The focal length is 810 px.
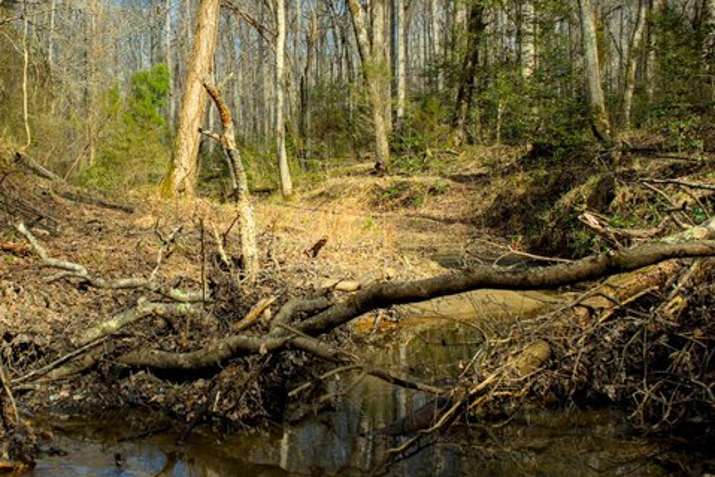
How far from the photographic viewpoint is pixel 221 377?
5.76 m

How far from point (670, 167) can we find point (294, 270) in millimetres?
4270

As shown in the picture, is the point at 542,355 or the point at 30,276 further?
the point at 30,276

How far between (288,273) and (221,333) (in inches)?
96.1

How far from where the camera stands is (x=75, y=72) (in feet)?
134

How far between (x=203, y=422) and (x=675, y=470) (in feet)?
10.1

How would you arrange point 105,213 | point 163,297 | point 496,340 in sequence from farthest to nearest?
point 105,213 → point 163,297 → point 496,340

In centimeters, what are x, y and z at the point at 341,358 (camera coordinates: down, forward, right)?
(81, 559, -15)

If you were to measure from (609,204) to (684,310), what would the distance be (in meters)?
3.83

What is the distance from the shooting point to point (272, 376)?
596cm

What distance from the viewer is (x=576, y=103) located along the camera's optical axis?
1414cm

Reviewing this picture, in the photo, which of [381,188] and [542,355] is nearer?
[542,355]

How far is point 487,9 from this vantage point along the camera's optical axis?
1787 cm

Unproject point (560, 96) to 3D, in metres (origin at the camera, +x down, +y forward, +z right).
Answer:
(-2.66, 15.56, 3.60)

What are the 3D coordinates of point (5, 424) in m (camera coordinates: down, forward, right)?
(1.24, 5.17, -2.36)

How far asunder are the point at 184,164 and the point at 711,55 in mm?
8512

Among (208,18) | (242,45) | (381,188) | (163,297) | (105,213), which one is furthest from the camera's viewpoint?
(242,45)

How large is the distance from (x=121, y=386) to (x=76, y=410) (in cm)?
40

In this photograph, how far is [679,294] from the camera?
5.98 metres

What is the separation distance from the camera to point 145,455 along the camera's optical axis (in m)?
5.33

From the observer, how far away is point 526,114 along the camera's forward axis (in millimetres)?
16242

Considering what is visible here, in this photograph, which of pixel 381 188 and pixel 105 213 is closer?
pixel 105 213

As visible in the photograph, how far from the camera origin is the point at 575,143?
13107 millimetres
